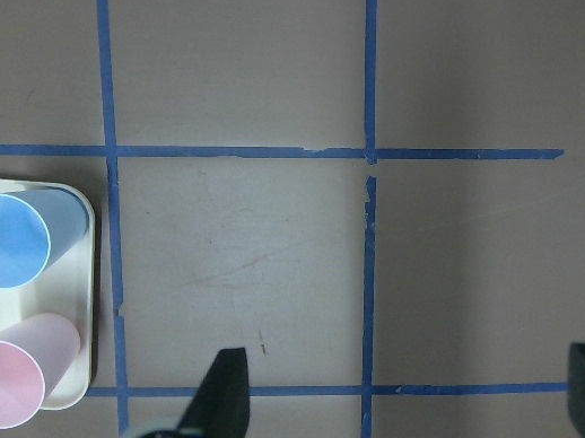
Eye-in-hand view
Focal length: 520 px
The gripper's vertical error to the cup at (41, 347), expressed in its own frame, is 123 millimetres down.
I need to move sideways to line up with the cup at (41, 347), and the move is 286 millimetres left.
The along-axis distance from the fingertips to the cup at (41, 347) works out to 263 millimetres.
